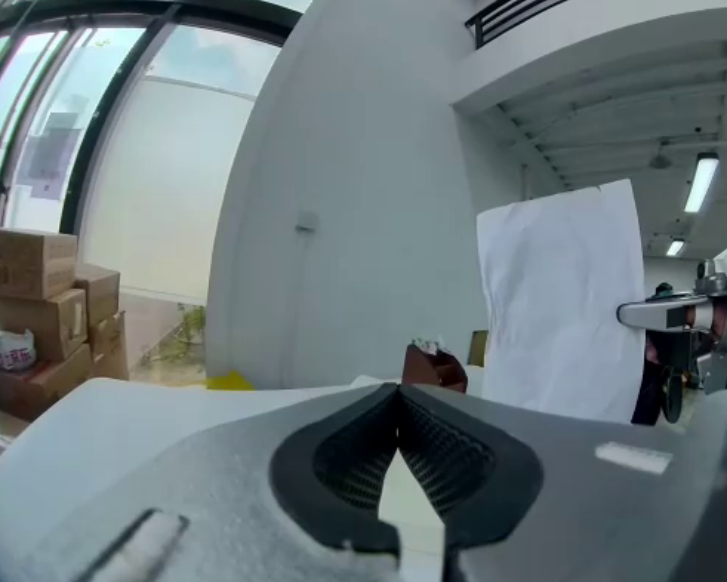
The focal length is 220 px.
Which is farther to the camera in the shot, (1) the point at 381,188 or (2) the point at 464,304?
(2) the point at 464,304

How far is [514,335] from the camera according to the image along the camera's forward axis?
25.7 centimetres

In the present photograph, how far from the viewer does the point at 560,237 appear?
210 millimetres

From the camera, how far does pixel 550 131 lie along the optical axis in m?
1.339

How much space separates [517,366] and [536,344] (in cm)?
4.0

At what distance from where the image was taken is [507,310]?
0.261 m

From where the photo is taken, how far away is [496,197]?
155.0 cm

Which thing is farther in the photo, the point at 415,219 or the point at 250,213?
the point at 415,219

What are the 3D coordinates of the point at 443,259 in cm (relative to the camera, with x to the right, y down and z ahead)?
(51.2, -19.9, 136.8)

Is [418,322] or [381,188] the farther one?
[418,322]

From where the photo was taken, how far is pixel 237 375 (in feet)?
2.930

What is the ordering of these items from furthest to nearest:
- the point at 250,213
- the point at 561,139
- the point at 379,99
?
the point at 561,139, the point at 379,99, the point at 250,213

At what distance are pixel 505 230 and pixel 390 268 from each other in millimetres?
958

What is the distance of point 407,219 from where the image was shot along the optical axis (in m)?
1.213

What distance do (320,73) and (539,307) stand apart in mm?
1391

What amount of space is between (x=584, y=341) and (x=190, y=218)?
151.3cm

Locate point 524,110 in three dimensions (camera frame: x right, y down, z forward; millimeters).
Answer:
(1325, -1532, 1251)

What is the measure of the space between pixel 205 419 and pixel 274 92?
125.0 centimetres

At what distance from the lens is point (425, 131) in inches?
46.42

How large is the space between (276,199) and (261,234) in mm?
168

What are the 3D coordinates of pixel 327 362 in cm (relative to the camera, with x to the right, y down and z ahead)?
(-18.4, 36.3, 112.8)

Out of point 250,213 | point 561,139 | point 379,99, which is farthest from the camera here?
point 561,139

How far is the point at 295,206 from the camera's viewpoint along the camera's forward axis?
37.73 inches
